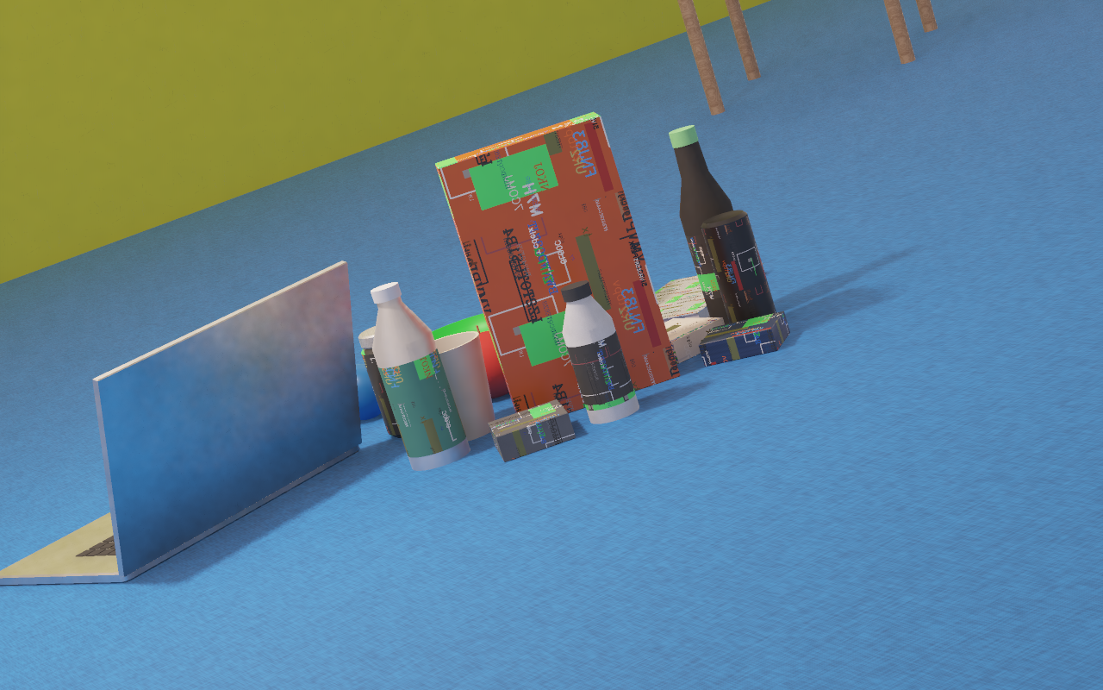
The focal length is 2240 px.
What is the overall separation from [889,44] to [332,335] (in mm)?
2387

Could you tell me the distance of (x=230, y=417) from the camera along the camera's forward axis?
2.34m

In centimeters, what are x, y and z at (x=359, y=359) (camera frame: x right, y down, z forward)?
(-26.0, 1.9, 304.6)

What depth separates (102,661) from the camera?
202.9 cm

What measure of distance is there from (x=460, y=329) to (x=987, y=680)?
1.54 metres

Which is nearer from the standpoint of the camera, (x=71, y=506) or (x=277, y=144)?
(x=71, y=506)

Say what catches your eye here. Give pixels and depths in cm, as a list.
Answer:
- bottle (596, 356): 228.5 cm

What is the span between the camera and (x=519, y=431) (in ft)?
7.45

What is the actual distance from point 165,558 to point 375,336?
31.3 cm

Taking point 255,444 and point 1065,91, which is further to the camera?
point 1065,91

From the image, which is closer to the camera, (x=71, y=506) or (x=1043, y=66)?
(x=71, y=506)

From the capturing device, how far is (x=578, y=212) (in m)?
2.35

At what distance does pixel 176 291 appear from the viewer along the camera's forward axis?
4.28 metres

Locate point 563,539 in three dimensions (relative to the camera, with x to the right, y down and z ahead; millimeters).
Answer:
(11, 169, 1956)

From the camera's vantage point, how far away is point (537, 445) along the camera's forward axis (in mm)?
2274

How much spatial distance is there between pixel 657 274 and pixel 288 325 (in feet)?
2.41

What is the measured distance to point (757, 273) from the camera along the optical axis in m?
2.46

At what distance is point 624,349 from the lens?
2384 millimetres
